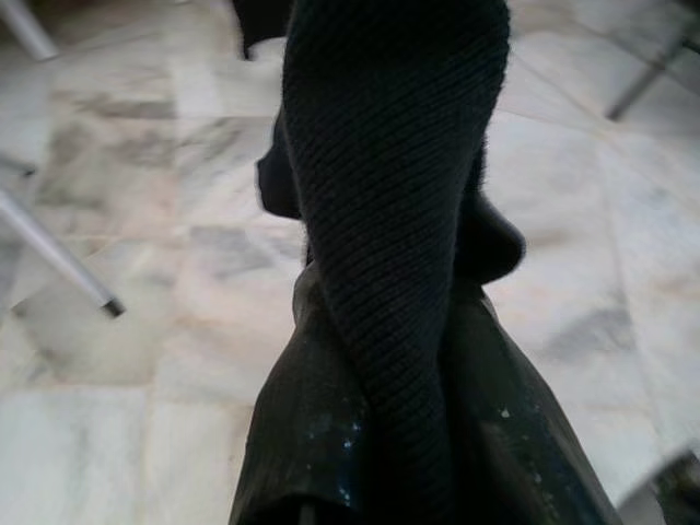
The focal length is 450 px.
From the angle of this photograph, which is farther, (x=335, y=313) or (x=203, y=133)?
(x=203, y=133)

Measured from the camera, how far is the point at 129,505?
0.696 meters

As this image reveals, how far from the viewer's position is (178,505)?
693mm

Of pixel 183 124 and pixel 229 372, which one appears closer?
pixel 229 372

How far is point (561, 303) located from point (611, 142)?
1.404 feet

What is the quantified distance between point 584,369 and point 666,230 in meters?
0.359

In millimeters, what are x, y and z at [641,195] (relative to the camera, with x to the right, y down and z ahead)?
(609, -147, 932)

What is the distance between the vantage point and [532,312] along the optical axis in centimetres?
83.3

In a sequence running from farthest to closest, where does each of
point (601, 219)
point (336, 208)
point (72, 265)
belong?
point (601, 219), point (72, 265), point (336, 208)

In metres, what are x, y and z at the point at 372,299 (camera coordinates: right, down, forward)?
(0.002, 0.004, 0.057)

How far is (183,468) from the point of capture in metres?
0.718

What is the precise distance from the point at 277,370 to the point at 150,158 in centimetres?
107.3

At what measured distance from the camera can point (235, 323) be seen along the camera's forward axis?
0.824 metres

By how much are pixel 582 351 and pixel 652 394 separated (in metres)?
0.132

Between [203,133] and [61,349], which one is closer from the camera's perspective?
[61,349]

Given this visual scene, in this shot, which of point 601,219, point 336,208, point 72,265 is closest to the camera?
point 336,208

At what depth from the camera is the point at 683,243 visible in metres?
0.885

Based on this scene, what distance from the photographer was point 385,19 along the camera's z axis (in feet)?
0.183

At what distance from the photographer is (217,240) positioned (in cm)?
89.9

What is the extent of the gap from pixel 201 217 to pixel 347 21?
92.6 centimetres

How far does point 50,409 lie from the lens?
76.5 cm

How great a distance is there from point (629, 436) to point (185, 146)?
105.9cm

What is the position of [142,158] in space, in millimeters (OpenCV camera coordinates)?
(-482, -242, 1001)
